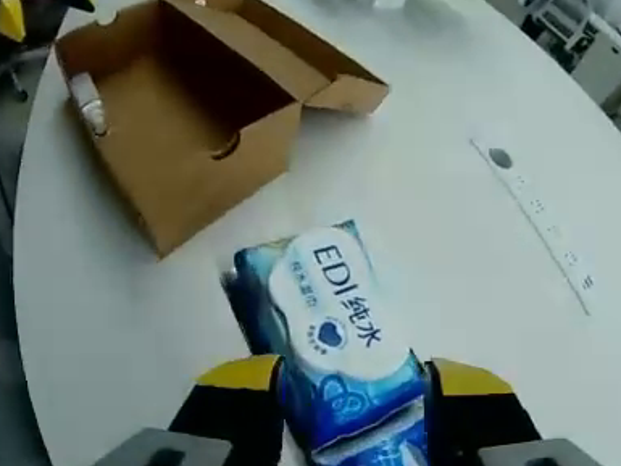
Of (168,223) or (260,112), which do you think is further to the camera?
(260,112)

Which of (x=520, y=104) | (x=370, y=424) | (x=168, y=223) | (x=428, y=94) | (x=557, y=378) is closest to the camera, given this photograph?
(x=370, y=424)

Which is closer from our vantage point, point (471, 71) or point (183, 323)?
point (183, 323)

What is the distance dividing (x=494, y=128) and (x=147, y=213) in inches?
18.84

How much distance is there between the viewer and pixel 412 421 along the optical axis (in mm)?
189

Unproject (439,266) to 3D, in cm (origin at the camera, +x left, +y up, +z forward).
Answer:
(-12.5, -3.5, 31.6)

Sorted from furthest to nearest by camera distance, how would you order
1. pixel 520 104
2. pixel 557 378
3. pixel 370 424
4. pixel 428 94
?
pixel 520 104
pixel 428 94
pixel 557 378
pixel 370 424

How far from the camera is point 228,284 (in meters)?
0.275

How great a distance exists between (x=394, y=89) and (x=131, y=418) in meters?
0.492

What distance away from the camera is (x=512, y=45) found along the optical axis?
0.667 metres

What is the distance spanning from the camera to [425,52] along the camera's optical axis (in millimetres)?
523

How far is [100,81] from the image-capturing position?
1.173 feet

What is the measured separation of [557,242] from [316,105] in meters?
0.347

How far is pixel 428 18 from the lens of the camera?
0.619m

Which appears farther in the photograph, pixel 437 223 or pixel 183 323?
pixel 437 223

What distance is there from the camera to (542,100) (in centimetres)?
54.4

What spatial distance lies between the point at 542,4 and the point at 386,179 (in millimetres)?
3332

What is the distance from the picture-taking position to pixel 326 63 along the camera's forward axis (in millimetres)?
399

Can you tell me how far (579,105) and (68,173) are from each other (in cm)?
99.3

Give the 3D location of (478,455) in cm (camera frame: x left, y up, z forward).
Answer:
(-3.3, -4.9, 5.5)

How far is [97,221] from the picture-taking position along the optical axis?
0.278 metres

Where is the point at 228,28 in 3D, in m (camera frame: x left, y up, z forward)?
(0.113, 0.255, 0.369)

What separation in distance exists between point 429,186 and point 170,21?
0.385 meters
